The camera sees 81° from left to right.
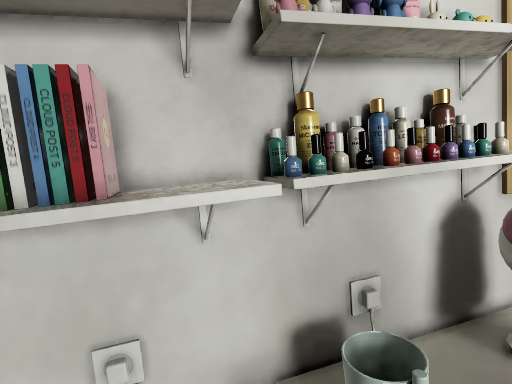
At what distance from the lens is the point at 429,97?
0.74 m

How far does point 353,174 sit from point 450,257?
0.49m

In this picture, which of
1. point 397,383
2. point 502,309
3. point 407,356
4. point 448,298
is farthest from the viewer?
point 502,309

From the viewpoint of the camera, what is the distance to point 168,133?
567 mm

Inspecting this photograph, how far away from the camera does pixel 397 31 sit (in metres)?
0.54

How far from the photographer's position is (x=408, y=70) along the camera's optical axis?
717mm

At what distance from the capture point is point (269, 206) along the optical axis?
638mm

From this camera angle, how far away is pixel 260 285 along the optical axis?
64.6cm

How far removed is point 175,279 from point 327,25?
530 millimetres

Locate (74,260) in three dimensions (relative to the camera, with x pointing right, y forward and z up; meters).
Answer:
(-0.323, 0.536, -0.122)

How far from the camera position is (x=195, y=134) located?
582 millimetres

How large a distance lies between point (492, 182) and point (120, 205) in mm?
934

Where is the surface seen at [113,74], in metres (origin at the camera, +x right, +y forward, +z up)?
(-0.252, 0.533, 0.207)

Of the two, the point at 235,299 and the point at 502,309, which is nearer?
the point at 235,299

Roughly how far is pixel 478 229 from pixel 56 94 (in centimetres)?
99.8

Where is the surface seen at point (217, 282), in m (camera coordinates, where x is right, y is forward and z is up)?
(-0.079, 0.617, -0.185)

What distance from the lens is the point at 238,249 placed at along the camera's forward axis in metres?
0.62

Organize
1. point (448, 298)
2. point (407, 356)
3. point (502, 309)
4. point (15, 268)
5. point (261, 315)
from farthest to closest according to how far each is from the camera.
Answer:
point (502, 309) → point (448, 298) → point (261, 315) → point (407, 356) → point (15, 268)

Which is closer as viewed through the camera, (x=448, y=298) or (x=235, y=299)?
(x=235, y=299)

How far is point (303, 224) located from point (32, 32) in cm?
59.9

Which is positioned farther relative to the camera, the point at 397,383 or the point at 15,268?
the point at 15,268

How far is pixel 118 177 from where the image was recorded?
54.8cm

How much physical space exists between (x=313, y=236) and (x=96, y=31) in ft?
1.88
